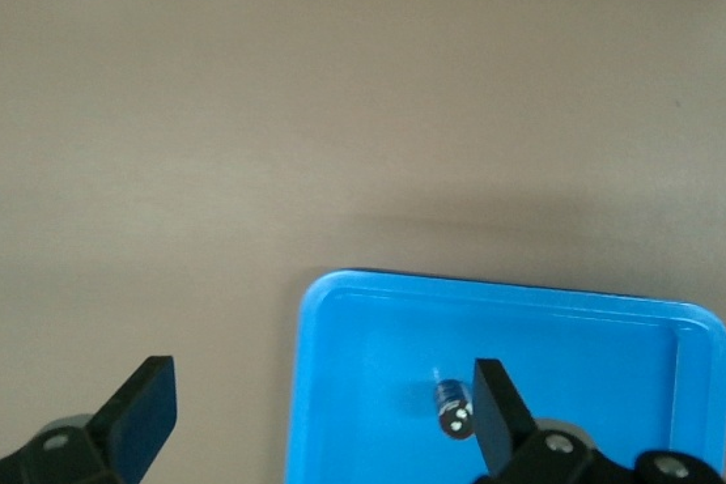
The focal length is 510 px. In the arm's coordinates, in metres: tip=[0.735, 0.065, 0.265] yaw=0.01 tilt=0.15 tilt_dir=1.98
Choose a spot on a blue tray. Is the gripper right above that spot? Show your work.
Blue tray: at (632, 369)
Going straight down, the gripper lands at: (362, 290)
Error right in the image: about 0.219 m
Error up in the image: about -0.071 m
Image right, in the arm's axes = (cos(yaw), sin(yaw)) = (cos(0.01), sin(0.01)) = (1.000, 0.010)
Image up, in the arm's axes = (-sin(yaw), cos(yaw)) = (-0.010, 1.000)
Move = error right * image right + error up * image up = 0.219 * (1.000, 0.010) + (-0.071) * (-0.010, 1.000) = (0.220, -0.069) m
Target = tip + move = (0.735, 0.065) + (0.220, -0.069) = (0.955, -0.004) m
Distance to move = sqrt(0.220^2 + (-0.069)^2) = 0.231 m
Lined up (within 0.02 m)? 0.231 >= 0.02, so no
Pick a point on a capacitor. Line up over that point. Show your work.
Capacitor: at (451, 393)
Going straight down, the gripper lands at: (362, 290)
Error right in the image: about 0.068 m
Error up in the image: about -0.083 m
Image right, in the arm's axes = (cos(yaw), sin(yaw)) = (cos(0.01), sin(0.01)) = (1.000, 0.010)
Image up, in the arm's axes = (-sin(yaw), cos(yaw)) = (-0.010, 1.000)
Move = error right * image right + error up * image up = 0.068 * (1.000, 0.010) + (-0.083) * (-0.010, 1.000) = (0.069, -0.082) m
Target = tip + move = (0.735, 0.065) + (0.069, -0.082) = (0.804, -0.017) m
Distance to move = sqrt(0.069^2 + (-0.082)^2) = 0.107 m
Already lined up (within 0.02 m)? 0.107 >= 0.02, so no
